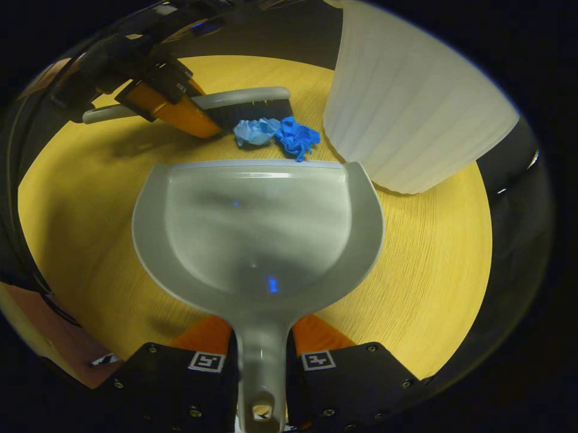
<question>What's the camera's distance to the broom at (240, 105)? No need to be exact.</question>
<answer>approximately 18 centimetres</answer>
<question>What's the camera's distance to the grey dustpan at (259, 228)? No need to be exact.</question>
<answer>approximately 17 centimetres</answer>
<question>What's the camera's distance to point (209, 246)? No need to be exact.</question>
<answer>approximately 16 centimetres</answer>
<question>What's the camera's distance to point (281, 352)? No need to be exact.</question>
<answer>approximately 8 centimetres</answer>
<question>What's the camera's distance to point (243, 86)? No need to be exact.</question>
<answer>approximately 26 centimetres</answer>
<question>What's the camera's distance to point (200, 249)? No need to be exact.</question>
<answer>approximately 15 centimetres</answer>
